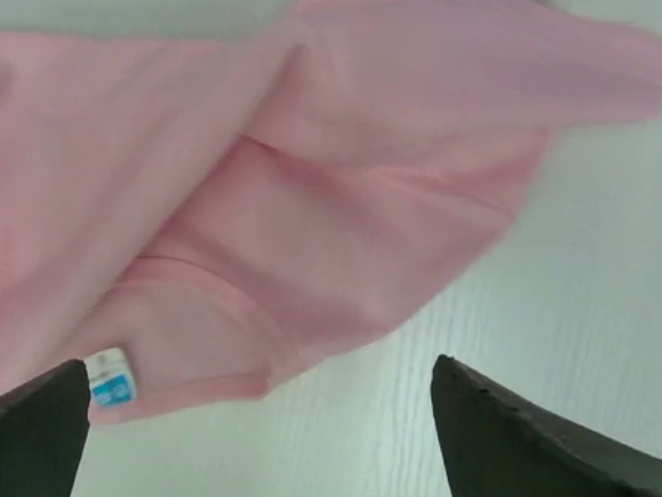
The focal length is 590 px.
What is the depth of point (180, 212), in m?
0.285
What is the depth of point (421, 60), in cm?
27.1
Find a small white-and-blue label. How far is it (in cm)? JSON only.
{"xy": [110, 378], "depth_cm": 29.6}
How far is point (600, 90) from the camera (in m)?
0.266
